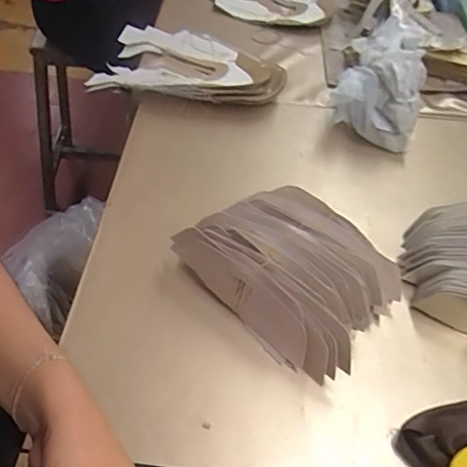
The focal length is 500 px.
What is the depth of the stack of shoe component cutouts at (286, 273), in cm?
50.8
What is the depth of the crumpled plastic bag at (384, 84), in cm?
70.6
